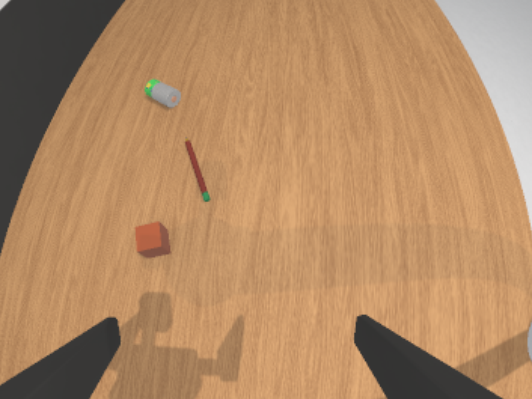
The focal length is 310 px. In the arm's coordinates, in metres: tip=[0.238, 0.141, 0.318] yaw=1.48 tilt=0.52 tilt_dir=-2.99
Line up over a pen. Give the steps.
Pen: pixel (196, 170)
Where the gripper would land: (265, 334)
Error right in the image ≈ -0.086 m
Error up in the image ≈ 0.221 m
Image right, in the arm's axes = (cos(yaw), sin(yaw)) = (cos(1.48), sin(1.48)) = (0.091, 0.996)
Image up, in the arm's axes = (-sin(yaw), cos(yaw)) = (-0.996, 0.091)
Move = error right · image right + error up · image up = -0.086 · (0.091, 0.996) + 0.221 · (-0.996, 0.091) = (-0.228, -0.066) m
New position = tip + move = (0.238, 0.141) + (-0.228, -0.066) = (0.010, 0.075) m
Distance to move = √((-0.228)² + (-0.066)²) = 0.237 m
Lined up to begin with (within 0.02 m)? 0.237 ≥ 0.02, so no
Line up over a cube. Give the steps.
Cube: pixel (152, 240)
Where the gripper would land: (265, 334)
Error right in the image ≈ -0.132 m
Error up in the image ≈ 0.114 m
Image right, in the arm's axes = (cos(yaw), sin(yaw)) = (cos(1.48), sin(1.48)) = (0.091, 0.996)
Image up, in the arm's axes = (-sin(yaw), cos(yaw)) = (-0.996, 0.091)
Move = error right · image right + error up · image up = -0.132 · (0.091, 0.996) + 0.114 · (-0.996, 0.091) = (-0.126, -0.121) m
New position = tip + move = (0.238, 0.141) + (-0.126, -0.121) = (0.112, 0.020) m
Distance to move = √((-0.126)² + (-0.121)²) = 0.175 m
Lined up to begin with (within 0.02 m)? 0.175 ≥ 0.02, so no
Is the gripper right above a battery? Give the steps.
Battery: pixel (163, 94)
Where the gripper would land: (265, 334)
Error right in the image ≈ -0.147 m
Error up in the image ≈ 0.365 m
Image right, in the arm's axes = (cos(yaw), sin(yaw)) = (cos(1.48), sin(1.48)) = (0.091, 0.996)
Image up, in the arm's axes = (-sin(yaw), cos(yaw)) = (-0.996, 0.091)
Move = error right · image right + error up · image up = -0.147 · (0.091, 0.996) + 0.365 · (-0.996, 0.091) = (-0.377, -0.113) m
New position = tip + move = (0.238, 0.141) + (-0.377, -0.113) = (-0.139, 0.028) m
Distance to move = √((-0.377)² + (-0.113)²) = 0.394 m
Lined up (within 0.02 m)? 0.394 ≥ 0.02, so no
